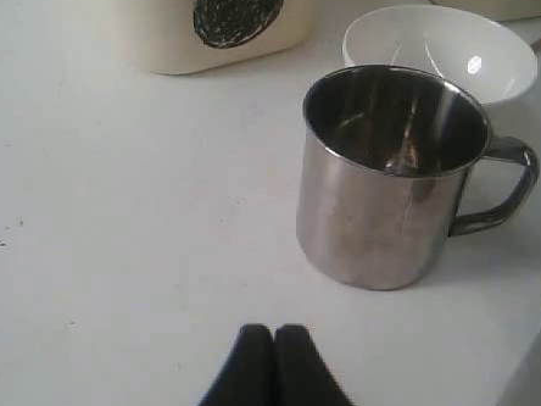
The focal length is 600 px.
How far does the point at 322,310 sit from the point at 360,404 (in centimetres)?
4.7

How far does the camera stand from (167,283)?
0.928 ft

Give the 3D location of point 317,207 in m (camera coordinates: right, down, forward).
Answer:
(0.021, 0.002, 0.272)

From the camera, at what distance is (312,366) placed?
3.81 inches

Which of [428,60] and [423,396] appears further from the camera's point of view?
[428,60]

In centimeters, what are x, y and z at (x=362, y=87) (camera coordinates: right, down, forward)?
(4.4, -5.6, 29.1)

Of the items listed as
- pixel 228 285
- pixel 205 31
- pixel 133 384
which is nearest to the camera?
pixel 133 384

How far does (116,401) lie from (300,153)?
7.10 inches

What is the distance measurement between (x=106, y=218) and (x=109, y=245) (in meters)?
0.02

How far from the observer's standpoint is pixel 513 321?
27.7 centimetres

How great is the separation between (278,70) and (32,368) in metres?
0.26

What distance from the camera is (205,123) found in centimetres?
37.5

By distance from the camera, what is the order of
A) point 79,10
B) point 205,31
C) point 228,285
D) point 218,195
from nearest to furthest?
1. point 228,285
2. point 218,195
3. point 205,31
4. point 79,10

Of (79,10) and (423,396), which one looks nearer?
(423,396)

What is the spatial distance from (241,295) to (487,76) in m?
0.21

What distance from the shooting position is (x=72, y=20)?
0.47m

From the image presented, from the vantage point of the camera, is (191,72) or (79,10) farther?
(79,10)

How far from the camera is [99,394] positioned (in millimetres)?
241

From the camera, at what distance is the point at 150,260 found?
293 millimetres

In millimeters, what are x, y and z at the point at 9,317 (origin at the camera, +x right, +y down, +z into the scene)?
(-115, 51, 265)

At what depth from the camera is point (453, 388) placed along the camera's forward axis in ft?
0.82

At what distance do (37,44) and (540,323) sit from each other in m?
0.37

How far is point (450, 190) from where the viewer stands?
250 mm
